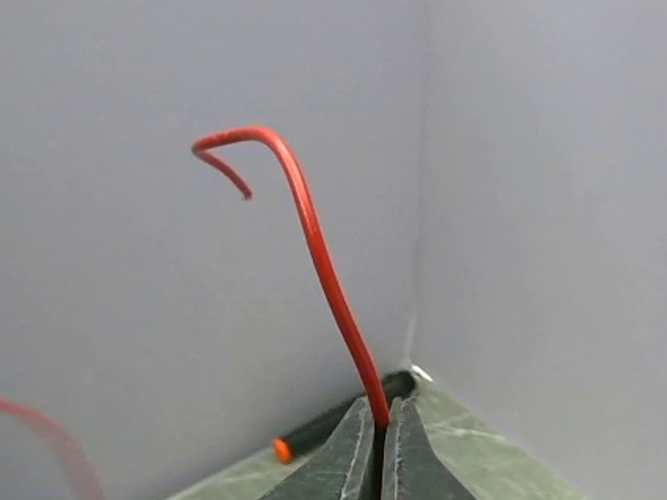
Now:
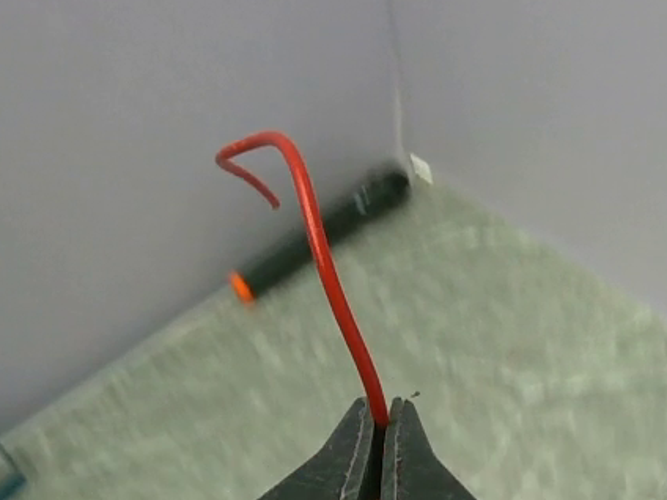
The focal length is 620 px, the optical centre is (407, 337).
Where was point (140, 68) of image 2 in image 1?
[254, 288]
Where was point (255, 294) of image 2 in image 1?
[292, 455]
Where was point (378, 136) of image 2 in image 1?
[395, 348]
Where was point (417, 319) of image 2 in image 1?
hidden
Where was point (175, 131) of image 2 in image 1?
[262, 330]
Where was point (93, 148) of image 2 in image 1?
[208, 336]
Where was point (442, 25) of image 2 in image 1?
[457, 285]
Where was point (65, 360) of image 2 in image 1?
[132, 491]
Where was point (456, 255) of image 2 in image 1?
[449, 446]
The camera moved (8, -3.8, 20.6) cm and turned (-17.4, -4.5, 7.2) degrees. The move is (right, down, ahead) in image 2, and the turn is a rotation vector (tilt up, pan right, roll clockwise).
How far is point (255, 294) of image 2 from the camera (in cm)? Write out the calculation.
In image 1: (292, 455)
Lens distortion: small
Without the rotation = (292, 455) rotated by (17.4, 4.5, -7.2) degrees = (347, 275)
Shift in x = 347 - 255 = 92 px
Pixels from centre = 347 - 407 = -60 px
Depth = (focal length * move right - pixels from centre * move ahead) / shift = (620 * 8 - (-60) * 20.6) / 92 = (4960 - (-1236)) / 92 = 6196 / 92 = 67.3 cm
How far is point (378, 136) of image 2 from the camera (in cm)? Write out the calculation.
In image 1: (395, 348)
Lens distortion: small
Without the rotation = (395, 348) rotated by (17.4, 4.5, -7.2) degrees = (434, 153)
Shift in x = 434 - 378 = 56 px
Pixels from centre = 434 - 407 = 27 px
Depth = (focal length * move right - pixels from centre * move ahead) / shift = (620 * 8 - 27 * 20.6) / 56 = (4960 - 556.2) / 56 = 4403.8 / 56 = 78.6 cm
